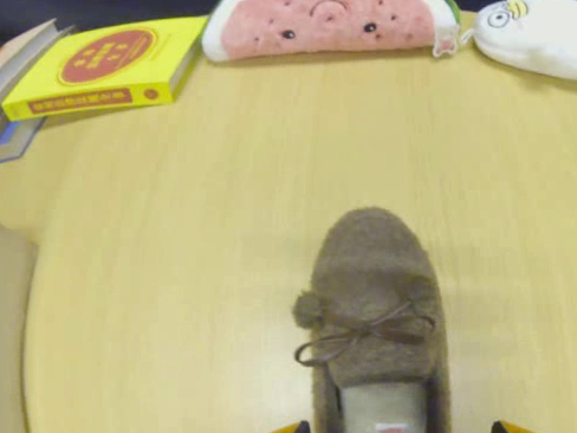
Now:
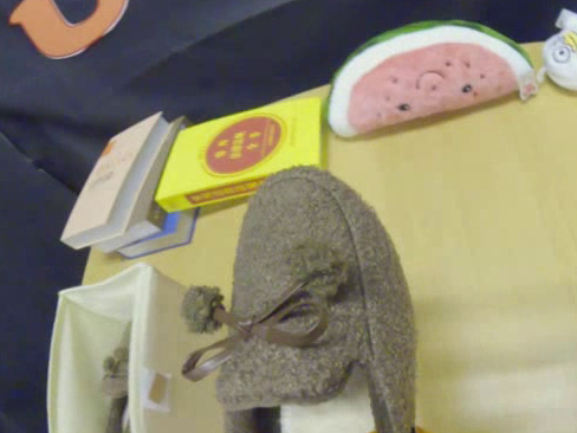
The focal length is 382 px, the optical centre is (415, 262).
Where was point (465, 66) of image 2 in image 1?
[376, 3]
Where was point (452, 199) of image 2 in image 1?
[299, 147]
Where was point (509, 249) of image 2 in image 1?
hidden
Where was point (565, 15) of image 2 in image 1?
out of view
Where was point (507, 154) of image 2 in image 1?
[389, 108]
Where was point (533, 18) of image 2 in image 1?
out of view
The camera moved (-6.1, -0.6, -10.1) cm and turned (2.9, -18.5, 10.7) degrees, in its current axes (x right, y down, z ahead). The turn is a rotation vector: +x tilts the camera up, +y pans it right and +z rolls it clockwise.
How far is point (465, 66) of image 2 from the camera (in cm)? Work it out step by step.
In image 1: (376, 3)
Lens distortion: too large to triangulate
Estimated depth ≈ 44.6 cm
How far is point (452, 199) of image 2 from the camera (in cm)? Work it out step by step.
In image 1: (299, 147)
Lens distortion: too large to triangulate
Estimated depth ≈ 45.9 cm
